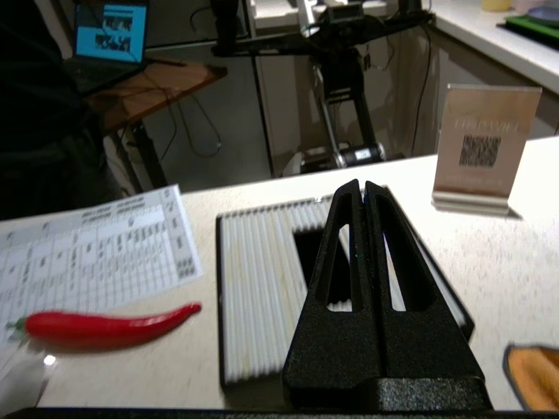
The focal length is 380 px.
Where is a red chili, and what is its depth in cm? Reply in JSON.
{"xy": [102, 327], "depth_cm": 35.2}
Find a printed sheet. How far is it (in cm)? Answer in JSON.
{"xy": [67, 244], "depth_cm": 47.5}
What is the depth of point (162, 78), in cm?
115.9
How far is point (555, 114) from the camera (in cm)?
91.4
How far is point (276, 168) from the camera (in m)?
2.077
